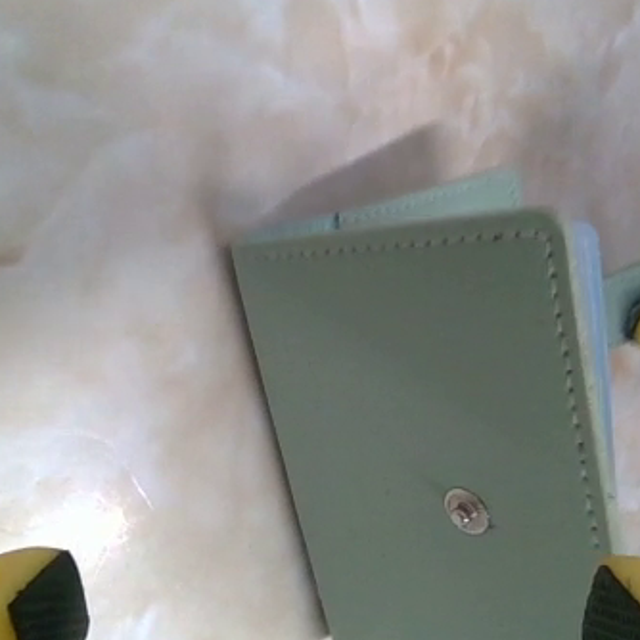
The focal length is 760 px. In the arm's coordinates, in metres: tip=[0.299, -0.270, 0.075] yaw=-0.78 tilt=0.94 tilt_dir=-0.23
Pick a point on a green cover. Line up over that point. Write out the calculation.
Green cover: pixel (435, 462)
Where the gripper would land: (72, 501)
Error right in the image ≈ 0.047 m
Error up in the image ≈ 0.006 m
Image right, in the arm's axes = (cos(yaw), sin(yaw)) = (cos(-0.78), sin(-0.78)) = (0.711, -0.703)
Image up, in the arm's axes = (-sin(yaw), cos(yaw)) = (0.703, 0.711)
Move = error right · image right + error up · image up = 0.047 · (0.711, -0.703) + 0.006 · (0.703, 0.711) = (0.038, -0.029) m
Goal = tip + move = (0.299, -0.270) + (0.038, -0.029) = (0.337, -0.299) m
Length of the move = √(0.038² + (-0.029)²) = 0.048 m
Lined up to begin with (within 0.02 m)? 0.048 ≥ 0.02, so no
